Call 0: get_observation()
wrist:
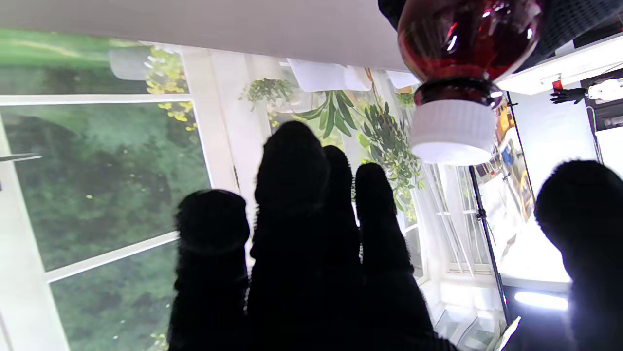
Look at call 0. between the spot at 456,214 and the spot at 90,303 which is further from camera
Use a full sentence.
Between the spot at 456,214 and the spot at 90,303, the more distant from the lens is the spot at 456,214.
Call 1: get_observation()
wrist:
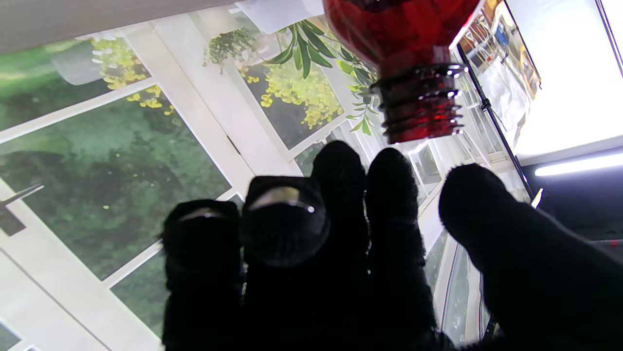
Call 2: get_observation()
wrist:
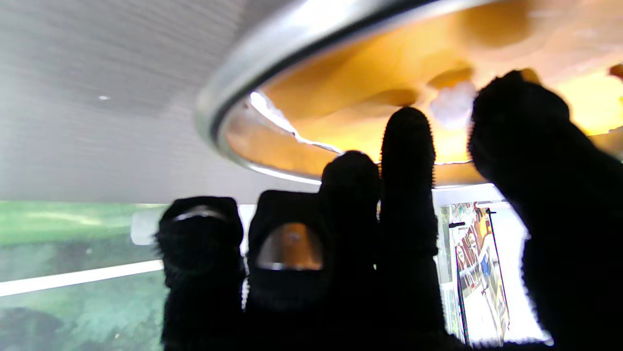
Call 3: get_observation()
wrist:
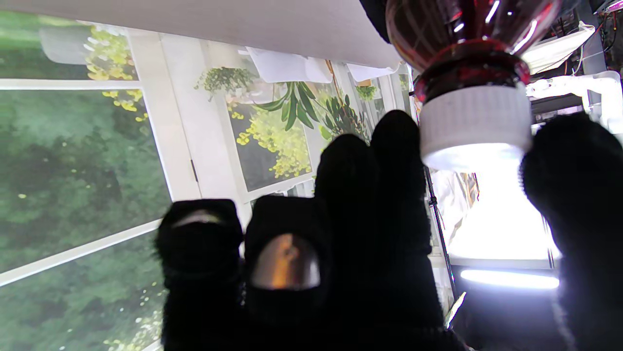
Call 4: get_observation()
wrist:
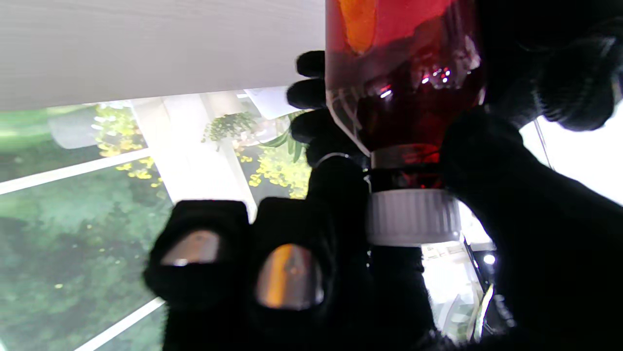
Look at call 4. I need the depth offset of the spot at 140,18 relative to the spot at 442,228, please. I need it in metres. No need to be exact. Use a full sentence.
Measured from the camera, the spot at 140,18 sits behind the spot at 442,228 by 0.17 m.
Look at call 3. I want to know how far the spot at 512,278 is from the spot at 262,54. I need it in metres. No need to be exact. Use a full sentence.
The spot at 512,278 and the spot at 262,54 are 3.10 m apart.
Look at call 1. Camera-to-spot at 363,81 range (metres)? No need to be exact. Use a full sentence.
The camera sees the spot at 363,81 at a depth of 0.72 m.
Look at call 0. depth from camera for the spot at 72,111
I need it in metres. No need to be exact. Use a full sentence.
The spot at 72,111 appears at a camera distance of 0.33 m.
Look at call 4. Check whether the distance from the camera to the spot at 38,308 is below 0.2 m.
no
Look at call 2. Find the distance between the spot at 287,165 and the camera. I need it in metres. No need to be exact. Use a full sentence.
The image puts the spot at 287,165 at a depth of 0.11 m.
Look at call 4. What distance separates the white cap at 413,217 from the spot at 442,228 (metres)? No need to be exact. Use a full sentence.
The segment joining the white cap at 413,217 and the spot at 442,228 has a length of 0.01 m.
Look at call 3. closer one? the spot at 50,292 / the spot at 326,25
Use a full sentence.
The nearer to the camera, of the spot at 50,292 and the spot at 326,25, is the spot at 50,292.
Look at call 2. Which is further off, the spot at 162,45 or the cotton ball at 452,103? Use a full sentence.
As for the spot at 162,45 and the cotton ball at 452,103, the farther away is the cotton ball at 452,103.
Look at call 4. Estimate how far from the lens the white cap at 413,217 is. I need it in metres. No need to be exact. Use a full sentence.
The camera sees the white cap at 413,217 at a depth of 0.08 m.
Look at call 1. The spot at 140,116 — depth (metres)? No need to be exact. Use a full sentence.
The camera is separated from the spot at 140,116 by 0.39 m.
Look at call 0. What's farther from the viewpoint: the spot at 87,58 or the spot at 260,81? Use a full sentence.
Measured from the camera, the farther of the spot at 87,58 and the spot at 260,81 is the spot at 260,81.
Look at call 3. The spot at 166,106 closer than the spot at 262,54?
yes
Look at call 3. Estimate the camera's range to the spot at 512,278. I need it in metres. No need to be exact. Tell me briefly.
The spot at 512,278 is at a depth of 2.56 m.
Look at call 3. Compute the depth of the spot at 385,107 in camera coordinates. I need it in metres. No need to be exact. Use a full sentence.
From the lens, the spot at 385,107 is about 1.18 m away.
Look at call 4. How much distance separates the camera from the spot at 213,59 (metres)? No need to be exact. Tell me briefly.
The scene depth at the spot at 213,59 is 0.38 m.
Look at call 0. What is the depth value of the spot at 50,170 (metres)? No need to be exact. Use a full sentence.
From the lens, the spot at 50,170 is about 0.32 m away.
